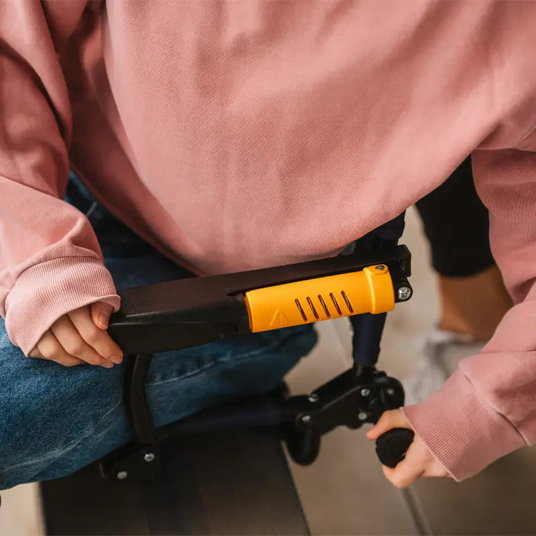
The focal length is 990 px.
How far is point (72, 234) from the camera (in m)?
0.895
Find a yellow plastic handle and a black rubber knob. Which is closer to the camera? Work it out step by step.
Yellow plastic handle: pixel (321, 299), depth: about 87.3 cm
Black rubber knob: pixel (394, 445), depth: about 98.3 cm
Depths: 87.3 < 98.3
Closer to the camera: yellow plastic handle
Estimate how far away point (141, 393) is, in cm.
96.7
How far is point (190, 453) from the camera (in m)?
1.091
